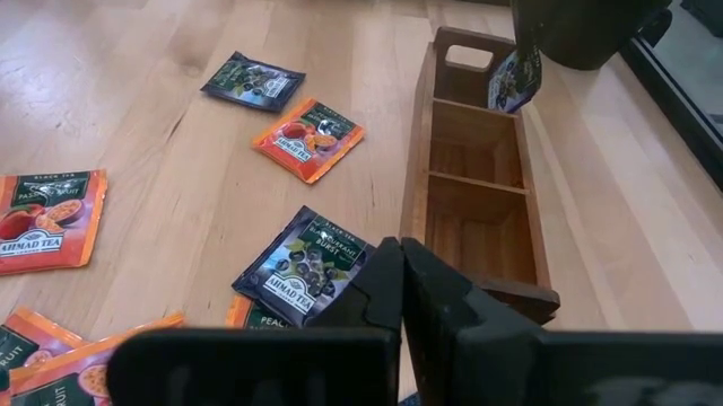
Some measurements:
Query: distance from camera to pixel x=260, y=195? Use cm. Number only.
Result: 27.2
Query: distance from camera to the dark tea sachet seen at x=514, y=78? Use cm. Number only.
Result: 29.1
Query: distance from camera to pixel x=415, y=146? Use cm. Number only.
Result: 27.7
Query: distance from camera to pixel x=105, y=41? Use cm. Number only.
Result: 36.4
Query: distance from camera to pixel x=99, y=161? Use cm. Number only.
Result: 27.4
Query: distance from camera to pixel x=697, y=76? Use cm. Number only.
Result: 210.2
